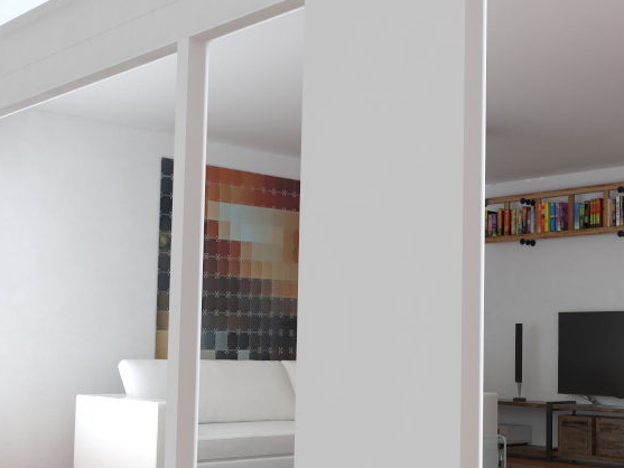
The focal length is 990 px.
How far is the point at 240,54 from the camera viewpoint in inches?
215

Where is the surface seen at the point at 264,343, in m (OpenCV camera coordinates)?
(-0.38, 0.88, 8.00)

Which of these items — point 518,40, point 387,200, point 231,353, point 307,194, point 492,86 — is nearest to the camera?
point 387,200

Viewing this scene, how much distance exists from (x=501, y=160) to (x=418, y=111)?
16.8 feet

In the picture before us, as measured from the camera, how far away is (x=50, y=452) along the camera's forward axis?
6759 mm

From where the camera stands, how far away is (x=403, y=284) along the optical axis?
325 cm

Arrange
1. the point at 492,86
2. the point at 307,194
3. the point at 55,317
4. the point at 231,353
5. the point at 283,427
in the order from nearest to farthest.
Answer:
the point at 307,194 < the point at 492,86 < the point at 283,427 < the point at 55,317 < the point at 231,353

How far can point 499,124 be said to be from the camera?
6938mm

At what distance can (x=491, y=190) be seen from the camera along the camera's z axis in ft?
30.8

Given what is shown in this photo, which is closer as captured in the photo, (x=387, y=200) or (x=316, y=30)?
(x=387, y=200)

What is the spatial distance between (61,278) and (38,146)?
91 cm

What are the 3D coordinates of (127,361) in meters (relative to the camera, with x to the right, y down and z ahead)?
(-1.19, 0.82, 6.44)

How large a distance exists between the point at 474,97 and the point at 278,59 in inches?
100

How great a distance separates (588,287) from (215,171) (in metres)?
3.34

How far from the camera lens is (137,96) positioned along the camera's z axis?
6.46 m

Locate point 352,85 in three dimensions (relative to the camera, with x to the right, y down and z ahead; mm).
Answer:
(144, -523, 3531)

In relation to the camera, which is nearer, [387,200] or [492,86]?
[387,200]

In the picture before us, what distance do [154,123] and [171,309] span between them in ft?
10.5

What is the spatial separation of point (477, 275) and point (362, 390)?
1.91ft

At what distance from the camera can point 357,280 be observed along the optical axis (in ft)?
11.2

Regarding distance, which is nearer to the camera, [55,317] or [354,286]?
[354,286]

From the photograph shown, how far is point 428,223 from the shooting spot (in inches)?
126

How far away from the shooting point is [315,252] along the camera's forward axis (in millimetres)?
3601
